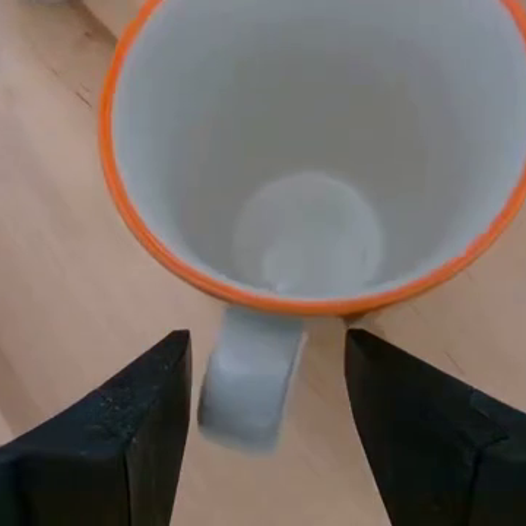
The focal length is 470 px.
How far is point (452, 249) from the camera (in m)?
0.084
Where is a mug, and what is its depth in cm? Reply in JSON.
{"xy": [325, 126], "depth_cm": 12.6}
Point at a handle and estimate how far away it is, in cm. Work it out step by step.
Pixel: (256, 355)
Opposite edges: (207, 367), (287, 388)
Span in the image = √((287 - 207)² + (388 - 367)²) = 83 px
Physical span ≈ 1.6 cm
Distance from the camera = focal length · physical span / span in the image = 470 · 1.6 / 83 = 9.1 cm
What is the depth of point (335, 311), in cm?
8.0
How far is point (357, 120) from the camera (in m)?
0.121
